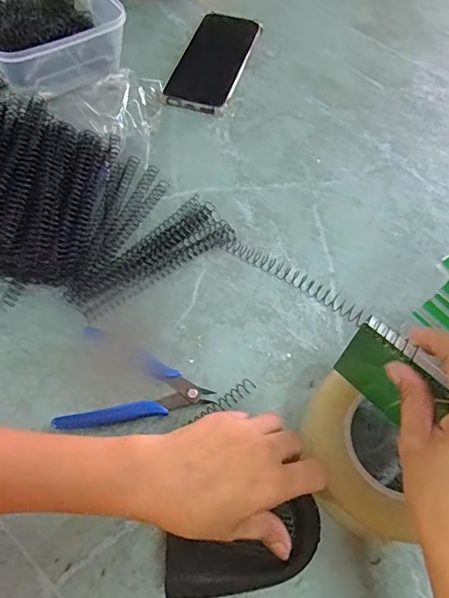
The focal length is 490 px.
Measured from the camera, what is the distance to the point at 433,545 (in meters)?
0.24

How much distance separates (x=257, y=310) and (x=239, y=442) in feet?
0.55

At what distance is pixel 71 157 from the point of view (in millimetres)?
480

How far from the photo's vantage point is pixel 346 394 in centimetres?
36.3

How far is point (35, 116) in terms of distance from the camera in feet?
1.53

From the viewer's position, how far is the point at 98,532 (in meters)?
0.36

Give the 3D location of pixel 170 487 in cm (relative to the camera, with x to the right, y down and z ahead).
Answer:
(-3.0, 10.6, 27.6)

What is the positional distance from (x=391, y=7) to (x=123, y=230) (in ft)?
1.64

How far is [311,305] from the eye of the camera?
45.2 cm

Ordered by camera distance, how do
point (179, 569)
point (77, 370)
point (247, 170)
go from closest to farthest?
1. point (179, 569)
2. point (77, 370)
3. point (247, 170)

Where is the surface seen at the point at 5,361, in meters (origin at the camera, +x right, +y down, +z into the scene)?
(-0.188, 0.054, 0.416)

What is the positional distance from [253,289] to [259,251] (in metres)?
0.04

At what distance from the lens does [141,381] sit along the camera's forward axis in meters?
0.41

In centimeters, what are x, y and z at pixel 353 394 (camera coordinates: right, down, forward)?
(9.5, 7.0, 36.3)

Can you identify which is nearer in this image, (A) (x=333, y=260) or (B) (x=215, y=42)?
(A) (x=333, y=260)

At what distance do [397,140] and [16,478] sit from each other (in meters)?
0.51

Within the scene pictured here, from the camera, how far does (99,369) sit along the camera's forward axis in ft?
1.38

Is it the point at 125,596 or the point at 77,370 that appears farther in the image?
the point at 77,370

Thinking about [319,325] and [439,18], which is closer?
[319,325]

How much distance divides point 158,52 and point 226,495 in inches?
21.73

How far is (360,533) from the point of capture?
35.8 cm

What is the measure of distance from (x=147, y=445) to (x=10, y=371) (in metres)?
0.18

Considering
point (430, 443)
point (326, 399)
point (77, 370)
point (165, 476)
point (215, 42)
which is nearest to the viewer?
point (430, 443)
